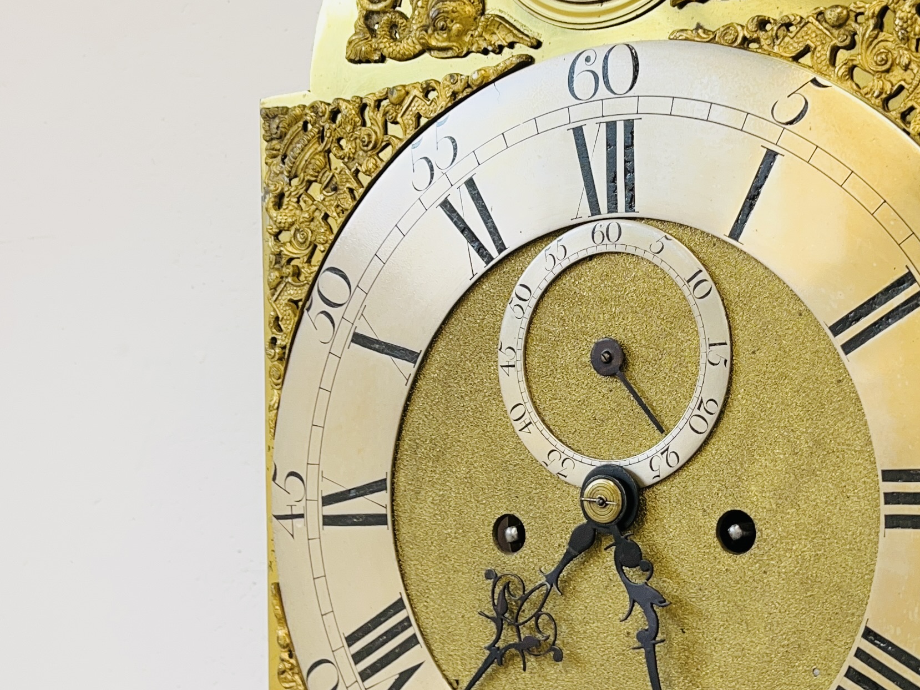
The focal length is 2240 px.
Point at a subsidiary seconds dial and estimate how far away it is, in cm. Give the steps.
Location: (704, 328)
Edge pixels: (616, 219), (639, 483)
Apparent span = √((639 − 616)² + (483 − 219)²) = 265 px
Actual span ≈ 8.0 cm
Distance = focal length × actual span / apparent span = 2240 × 8.0 / 265 = 67.6 cm
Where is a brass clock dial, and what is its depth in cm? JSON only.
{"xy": [739, 566], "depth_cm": 65.7}
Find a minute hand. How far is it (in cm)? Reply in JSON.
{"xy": [648, 649], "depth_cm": 66.3}
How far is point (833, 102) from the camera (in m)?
0.652
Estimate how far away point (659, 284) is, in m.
0.676
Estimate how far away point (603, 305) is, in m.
0.685
